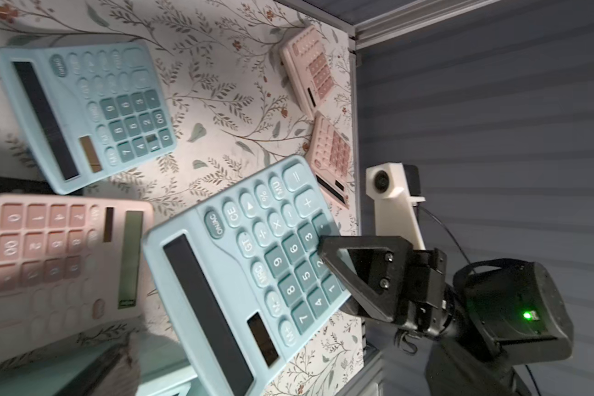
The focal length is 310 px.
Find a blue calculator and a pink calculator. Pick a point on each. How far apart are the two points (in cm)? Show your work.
Blue calculator: pixel (87, 101), depth ≈ 30.2 cm
Pink calculator: pixel (63, 274), depth ≈ 27.3 cm
Difference across the image ≈ 14.9 cm
Depth difference = 30.2 − 27.3 = 2.9 cm
Straight-line distance = √(difference across the image² + depth difference²) = √(14.9² + 2.9²) = 15.2 cm
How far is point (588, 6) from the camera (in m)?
0.47
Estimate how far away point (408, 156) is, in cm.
68.3
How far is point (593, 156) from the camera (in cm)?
48.0
